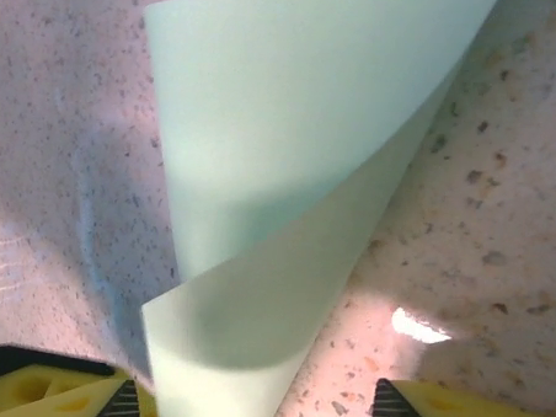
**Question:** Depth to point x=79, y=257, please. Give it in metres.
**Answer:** 0.222 meters or so.

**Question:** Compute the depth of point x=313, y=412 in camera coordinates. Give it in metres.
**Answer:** 0.119 meters or so.

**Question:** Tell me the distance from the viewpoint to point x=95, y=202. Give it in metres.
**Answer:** Somewhere near 0.193 meters.

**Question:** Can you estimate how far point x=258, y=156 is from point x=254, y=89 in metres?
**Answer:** About 0.015 meters.

